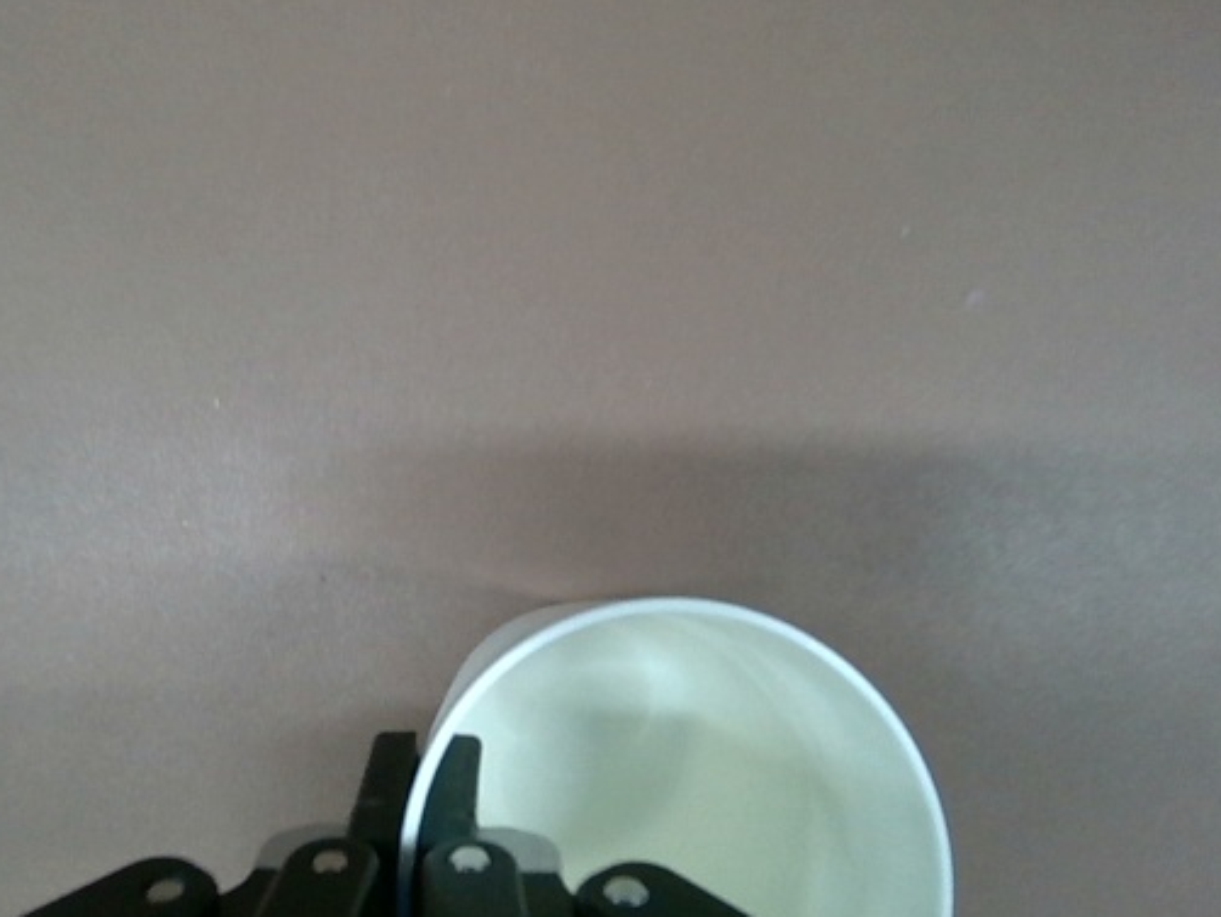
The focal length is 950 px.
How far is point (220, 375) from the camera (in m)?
0.217
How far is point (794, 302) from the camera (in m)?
0.217
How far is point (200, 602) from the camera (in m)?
0.215
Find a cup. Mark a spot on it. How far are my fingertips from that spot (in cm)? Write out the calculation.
Where the fingertips would meet: at (422, 824), depth ~ 16.4 cm
Cup: at (687, 735), depth ~ 19.4 cm
Forward = object depth - fingertip depth = 19.4 - 16.4 = 3.0 cm
Right of the fingertips ~ 5.2 cm
Down from the fingertips ~ -0.7 cm
Total distance = sqrt(forward**2 + right**2 + down**2) = sqrt(3.0**2 + 5.2**2 + (-0.7)**2) = 6.0 cm
